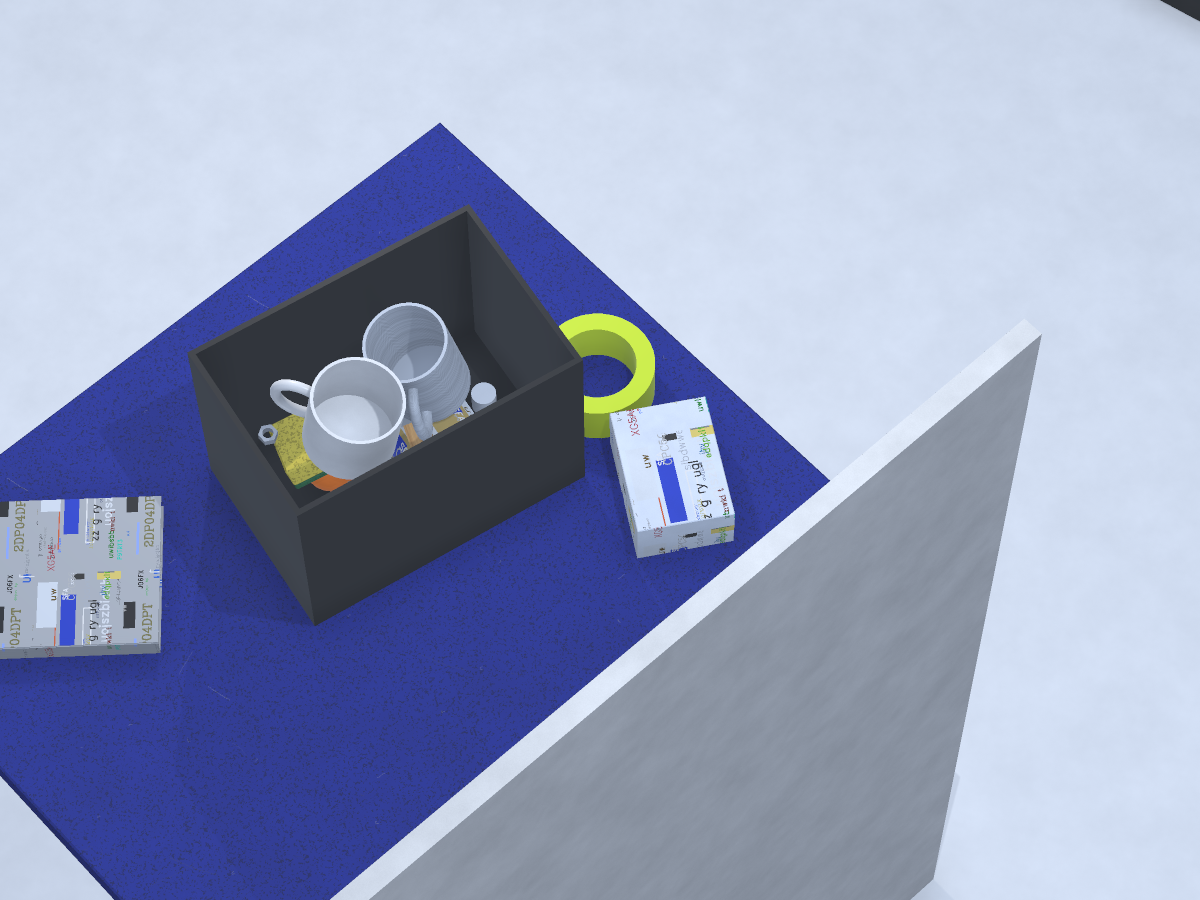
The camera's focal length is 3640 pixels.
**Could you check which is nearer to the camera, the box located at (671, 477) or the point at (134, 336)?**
the box located at (671, 477)

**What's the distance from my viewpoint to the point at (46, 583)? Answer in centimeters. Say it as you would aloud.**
three hundred forty-two centimetres

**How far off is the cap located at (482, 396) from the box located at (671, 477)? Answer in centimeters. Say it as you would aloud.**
twenty-one centimetres

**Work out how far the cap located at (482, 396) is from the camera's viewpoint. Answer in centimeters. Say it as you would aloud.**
three hundred fifty-one centimetres

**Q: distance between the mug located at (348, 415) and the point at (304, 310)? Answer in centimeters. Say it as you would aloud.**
eleven centimetres

